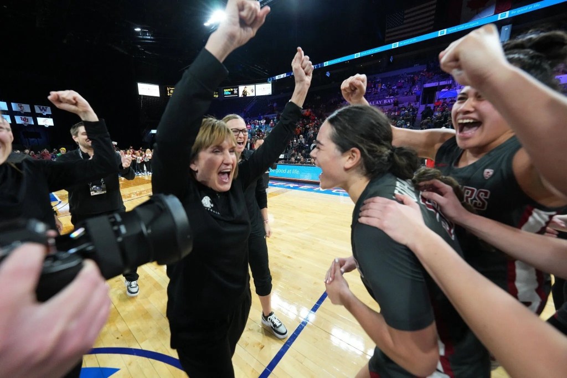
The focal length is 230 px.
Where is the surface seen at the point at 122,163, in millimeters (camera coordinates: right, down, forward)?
(-1945, -308, 2768)

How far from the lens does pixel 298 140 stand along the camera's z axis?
46.6 feet

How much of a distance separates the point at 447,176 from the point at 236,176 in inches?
44.0

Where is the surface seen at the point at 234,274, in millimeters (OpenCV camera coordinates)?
(-249, 436, 1164)

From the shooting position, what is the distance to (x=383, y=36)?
36.7 ft

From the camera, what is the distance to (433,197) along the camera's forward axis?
1076 millimetres

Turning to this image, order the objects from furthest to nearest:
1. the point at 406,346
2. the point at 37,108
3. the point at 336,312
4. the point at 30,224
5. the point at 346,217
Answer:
the point at 37,108 > the point at 346,217 > the point at 336,312 > the point at 406,346 > the point at 30,224

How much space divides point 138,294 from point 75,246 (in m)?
2.86

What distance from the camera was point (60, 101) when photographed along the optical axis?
1.38 m

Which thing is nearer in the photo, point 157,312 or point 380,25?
point 157,312

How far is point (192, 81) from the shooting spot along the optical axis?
2.61ft

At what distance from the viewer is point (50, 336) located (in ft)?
1.02

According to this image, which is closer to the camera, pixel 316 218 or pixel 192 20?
pixel 316 218

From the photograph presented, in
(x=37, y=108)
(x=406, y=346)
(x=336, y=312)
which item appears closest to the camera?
(x=406, y=346)

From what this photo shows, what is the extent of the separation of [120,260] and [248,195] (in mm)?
1328

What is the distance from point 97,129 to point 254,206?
128cm

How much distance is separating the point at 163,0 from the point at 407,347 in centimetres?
1110

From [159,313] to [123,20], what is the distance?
1171cm

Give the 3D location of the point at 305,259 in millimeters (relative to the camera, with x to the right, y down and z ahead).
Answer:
(337, 1058, 3443)

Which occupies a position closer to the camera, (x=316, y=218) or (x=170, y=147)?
(x=170, y=147)

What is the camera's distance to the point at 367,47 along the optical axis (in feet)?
38.4

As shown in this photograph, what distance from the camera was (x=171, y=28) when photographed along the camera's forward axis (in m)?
9.99

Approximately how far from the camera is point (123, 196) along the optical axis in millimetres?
7270
